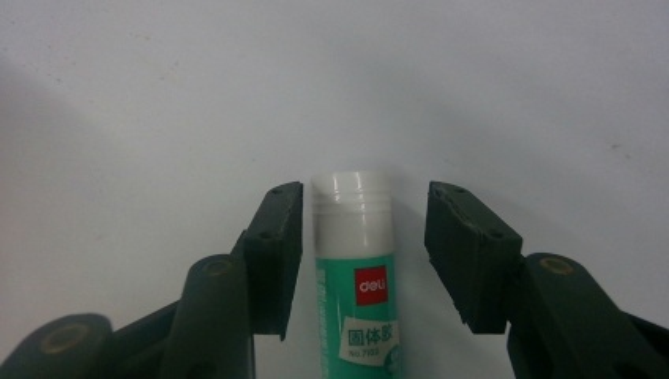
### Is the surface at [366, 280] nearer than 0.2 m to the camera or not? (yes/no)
yes

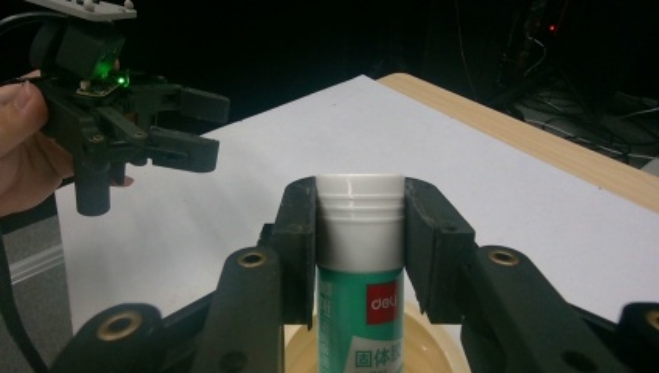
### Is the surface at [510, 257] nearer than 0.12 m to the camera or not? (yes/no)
yes

